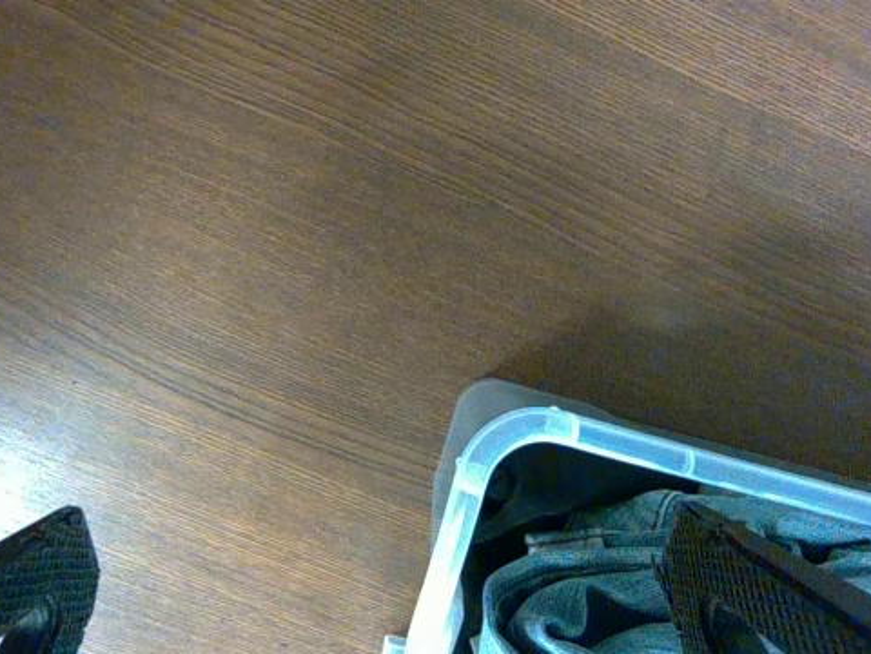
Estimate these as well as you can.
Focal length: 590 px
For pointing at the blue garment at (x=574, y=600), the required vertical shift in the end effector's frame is down.
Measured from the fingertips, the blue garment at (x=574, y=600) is 15 centimeters away.
